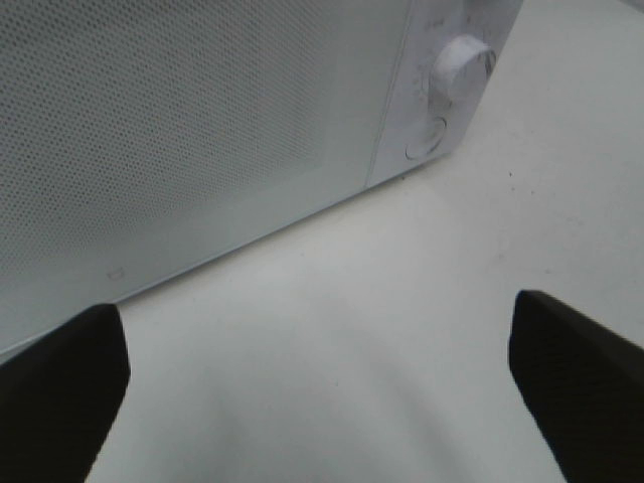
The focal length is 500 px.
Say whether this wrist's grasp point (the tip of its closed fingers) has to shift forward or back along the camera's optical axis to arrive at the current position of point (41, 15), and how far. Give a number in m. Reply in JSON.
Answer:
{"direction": "forward", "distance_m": 0.044}

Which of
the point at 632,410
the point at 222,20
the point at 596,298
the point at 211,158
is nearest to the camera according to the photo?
the point at 632,410

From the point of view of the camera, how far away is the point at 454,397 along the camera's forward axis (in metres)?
0.280

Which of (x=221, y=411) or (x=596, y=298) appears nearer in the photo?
(x=221, y=411)

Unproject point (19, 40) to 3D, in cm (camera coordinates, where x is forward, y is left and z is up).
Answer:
(16.6, 10.0, 5.9)

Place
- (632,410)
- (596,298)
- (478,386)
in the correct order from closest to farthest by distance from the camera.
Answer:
(632,410)
(478,386)
(596,298)

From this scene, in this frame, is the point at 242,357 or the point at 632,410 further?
the point at 242,357

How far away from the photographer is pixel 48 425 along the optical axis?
89 millimetres

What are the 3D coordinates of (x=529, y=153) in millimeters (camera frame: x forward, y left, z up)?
(420, -176, 55)

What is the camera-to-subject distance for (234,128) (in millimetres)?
248

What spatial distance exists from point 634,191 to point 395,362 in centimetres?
25.2

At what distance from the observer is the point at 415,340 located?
0.301m

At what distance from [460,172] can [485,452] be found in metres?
0.212

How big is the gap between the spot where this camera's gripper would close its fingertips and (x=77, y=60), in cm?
14.0

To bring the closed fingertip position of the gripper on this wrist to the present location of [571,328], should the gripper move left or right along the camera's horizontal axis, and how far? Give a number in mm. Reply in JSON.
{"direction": "right", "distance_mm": 49}

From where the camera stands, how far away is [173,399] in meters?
0.271

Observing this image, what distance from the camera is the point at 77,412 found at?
99 millimetres

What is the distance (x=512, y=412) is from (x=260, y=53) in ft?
0.758

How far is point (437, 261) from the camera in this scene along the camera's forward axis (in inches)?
13.42

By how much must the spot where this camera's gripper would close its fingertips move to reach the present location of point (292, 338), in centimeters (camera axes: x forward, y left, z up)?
(17.7, 1.7, -4.0)

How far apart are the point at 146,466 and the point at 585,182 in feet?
1.201

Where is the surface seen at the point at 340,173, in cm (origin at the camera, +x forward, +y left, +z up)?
(32.7, -1.3, 3.0)

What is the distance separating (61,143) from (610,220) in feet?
1.197

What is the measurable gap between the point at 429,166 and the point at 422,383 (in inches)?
7.24

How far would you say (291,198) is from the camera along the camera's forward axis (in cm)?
31.6

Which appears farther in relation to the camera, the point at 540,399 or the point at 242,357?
the point at 242,357

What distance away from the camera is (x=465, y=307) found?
1.044 feet
